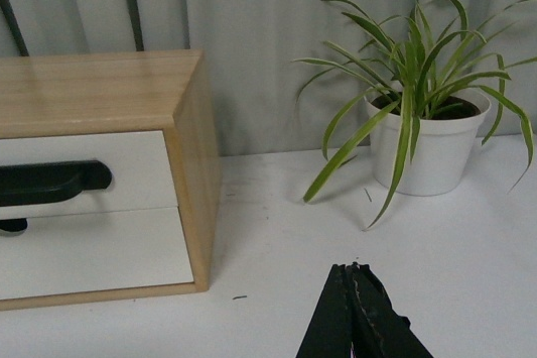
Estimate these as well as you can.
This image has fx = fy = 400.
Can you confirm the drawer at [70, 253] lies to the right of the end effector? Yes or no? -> no
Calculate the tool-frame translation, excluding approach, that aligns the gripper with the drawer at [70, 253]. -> left 9.2 in, then down 7.6 in
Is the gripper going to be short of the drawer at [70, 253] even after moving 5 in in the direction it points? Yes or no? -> yes
